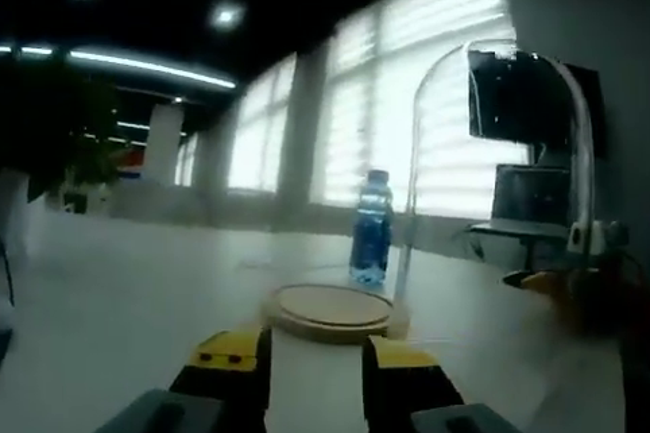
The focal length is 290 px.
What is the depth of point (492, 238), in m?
0.879
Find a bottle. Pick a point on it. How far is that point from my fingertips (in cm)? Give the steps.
Where the fingertips would meet: pixel (324, 323), depth ≈ 12.4 cm
Bottle: pixel (371, 231), depth ≈ 50.9 cm
Ahead = object depth - fingertip depth = 50.9 - 12.4 = 38.5 cm
Right of the fingertips ≈ 7.7 cm
Down from the fingertips ≈ -1.7 cm
Distance = √(ahead² + right² + down²) = √(38.5² + 7.7² + (-1.7)²) = 39.3 cm
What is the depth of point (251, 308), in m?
0.353
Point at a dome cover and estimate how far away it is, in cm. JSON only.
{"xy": [503, 174], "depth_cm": 99.3}
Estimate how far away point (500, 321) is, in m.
0.335
